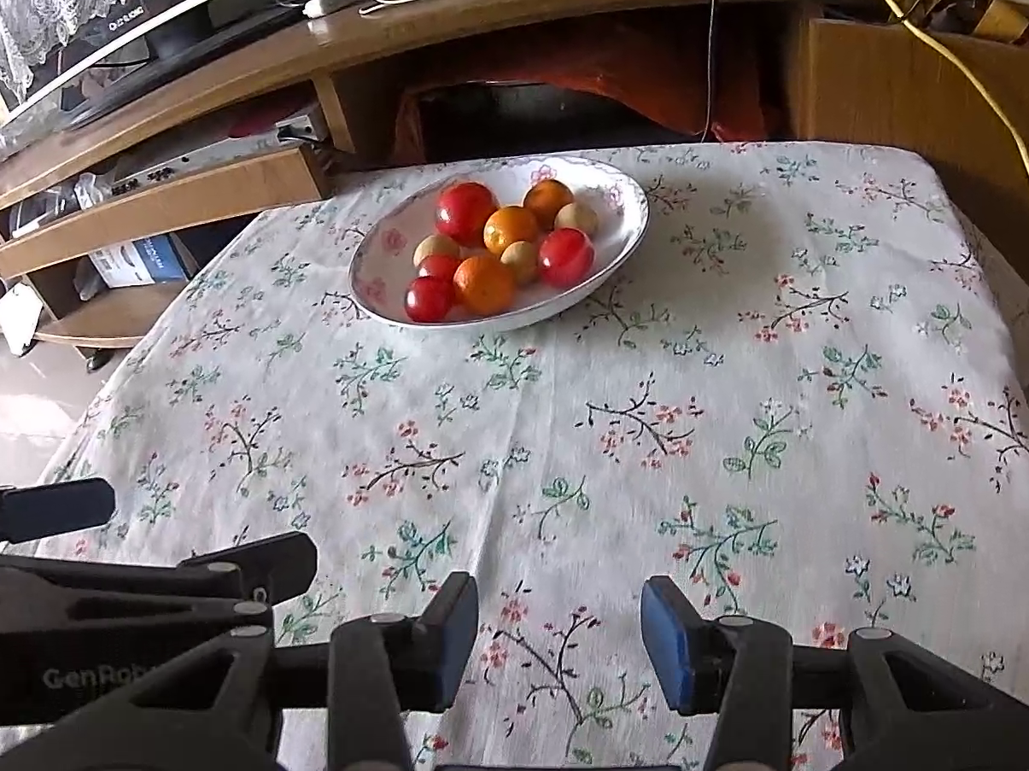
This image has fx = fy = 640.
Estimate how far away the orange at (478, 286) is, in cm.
35.3
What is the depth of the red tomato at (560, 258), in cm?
35.6
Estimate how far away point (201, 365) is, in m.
0.39
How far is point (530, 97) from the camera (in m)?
0.54
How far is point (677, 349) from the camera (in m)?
0.32
